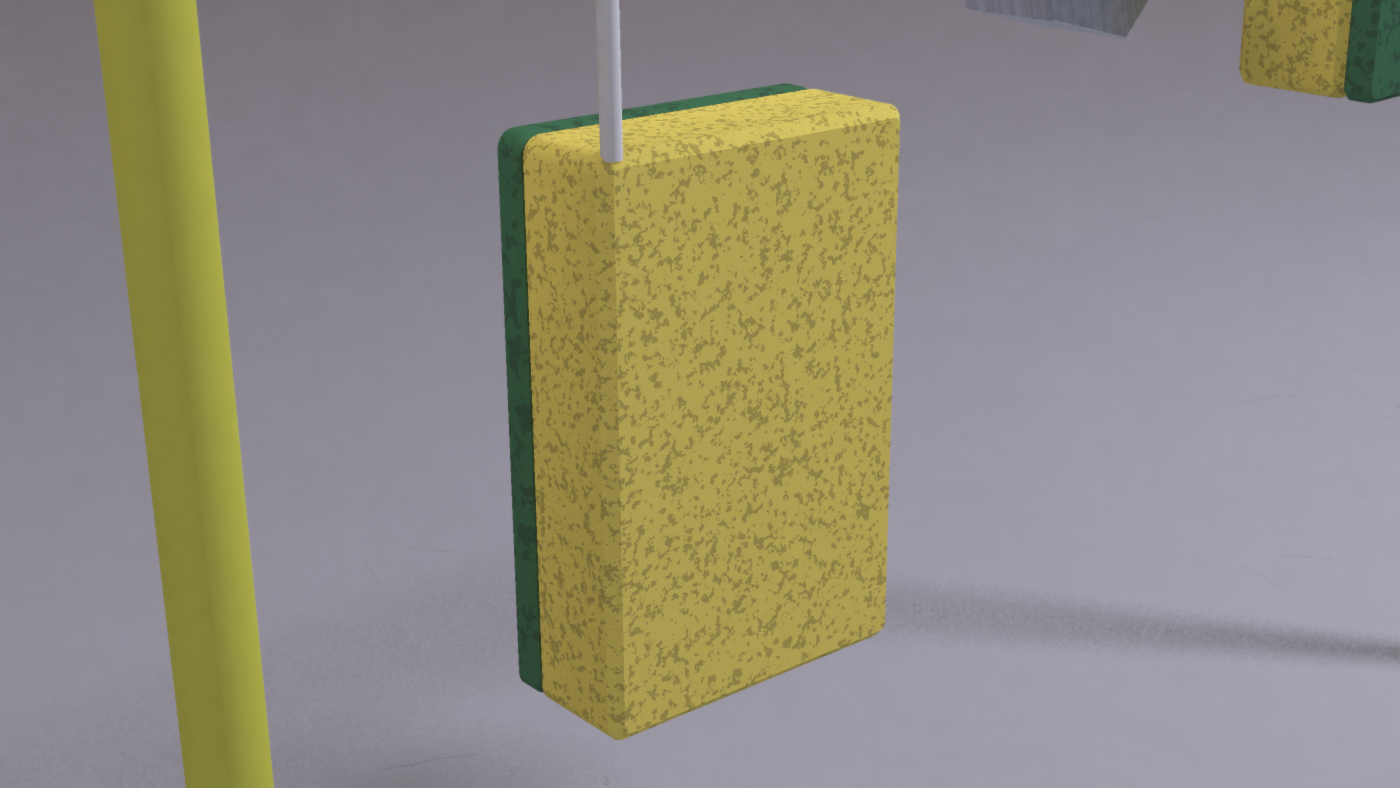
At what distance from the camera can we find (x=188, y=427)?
0.239 meters

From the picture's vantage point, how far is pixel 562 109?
62.43 inches

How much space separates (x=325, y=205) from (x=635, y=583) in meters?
1.025

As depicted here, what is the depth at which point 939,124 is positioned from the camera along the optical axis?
151.3 cm

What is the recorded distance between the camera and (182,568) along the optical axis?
0.807ft

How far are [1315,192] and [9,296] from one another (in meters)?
0.839

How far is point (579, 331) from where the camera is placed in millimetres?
291

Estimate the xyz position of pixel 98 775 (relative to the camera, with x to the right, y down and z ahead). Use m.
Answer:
(-0.189, 0.120, 0.599)

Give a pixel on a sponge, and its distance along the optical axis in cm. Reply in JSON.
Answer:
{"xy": [698, 394], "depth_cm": 30.1}

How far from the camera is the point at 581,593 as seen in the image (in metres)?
0.307

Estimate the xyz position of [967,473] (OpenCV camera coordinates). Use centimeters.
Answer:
(11.6, 3.4, 82.6)

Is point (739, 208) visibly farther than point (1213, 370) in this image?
No

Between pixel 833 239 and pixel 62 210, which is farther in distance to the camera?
pixel 62 210

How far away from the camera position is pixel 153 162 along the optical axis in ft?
0.748

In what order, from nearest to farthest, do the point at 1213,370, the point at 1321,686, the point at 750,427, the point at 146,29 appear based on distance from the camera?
the point at 146,29, the point at 750,427, the point at 1321,686, the point at 1213,370

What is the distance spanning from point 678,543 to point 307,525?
0.500 metres

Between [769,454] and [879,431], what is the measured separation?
2.6 centimetres

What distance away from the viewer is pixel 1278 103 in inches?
62.07
